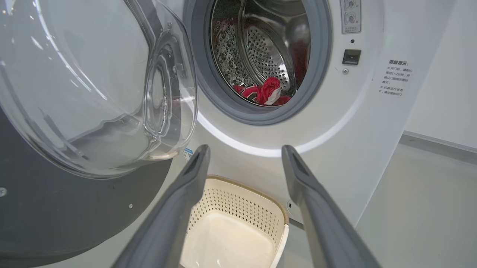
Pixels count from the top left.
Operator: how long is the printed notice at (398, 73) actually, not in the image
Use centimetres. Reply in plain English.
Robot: It's about 4.4 centimetres long.
